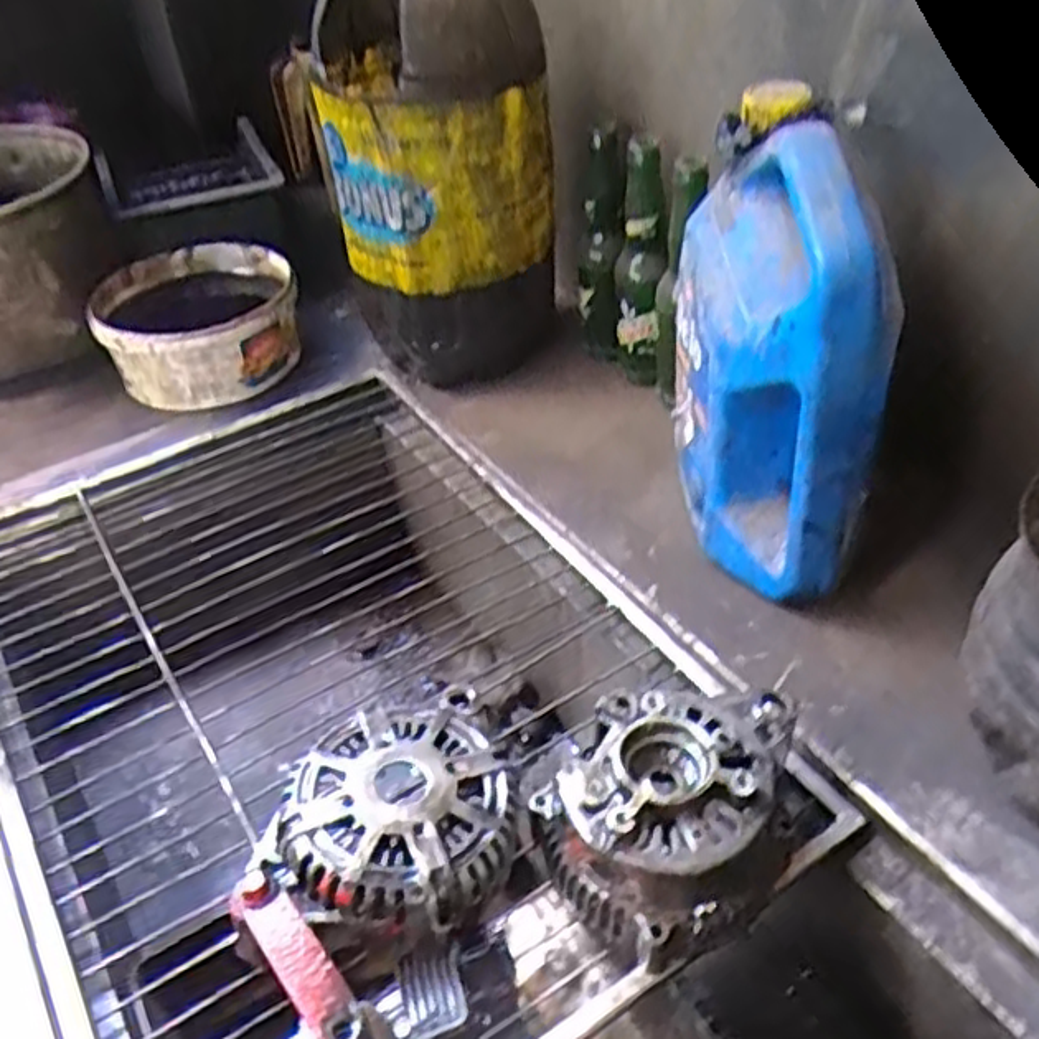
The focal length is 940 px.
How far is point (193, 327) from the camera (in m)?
0.864
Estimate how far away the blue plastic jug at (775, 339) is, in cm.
61.7
